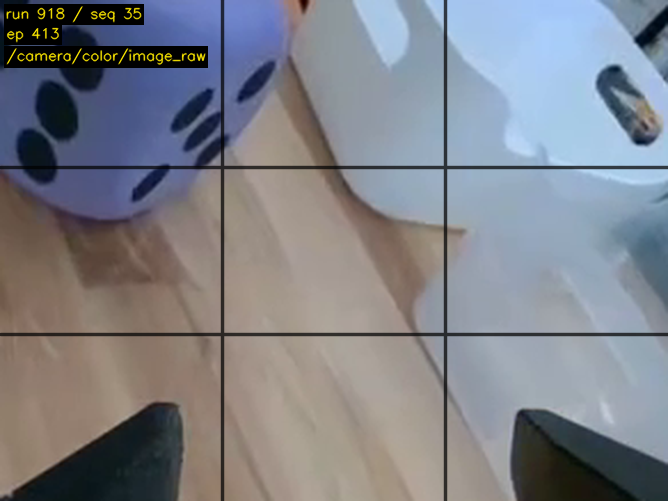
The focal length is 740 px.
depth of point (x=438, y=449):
26.7 centimetres
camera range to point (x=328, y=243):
30.7 centimetres
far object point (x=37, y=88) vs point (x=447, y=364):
point (x=447, y=364)
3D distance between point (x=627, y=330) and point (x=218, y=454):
13.0 centimetres
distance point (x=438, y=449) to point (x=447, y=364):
3.8 centimetres
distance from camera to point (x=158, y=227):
25.7 centimetres
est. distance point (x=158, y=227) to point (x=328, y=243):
7.7 centimetres
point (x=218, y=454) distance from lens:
21.3 centimetres
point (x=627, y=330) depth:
23.3 centimetres
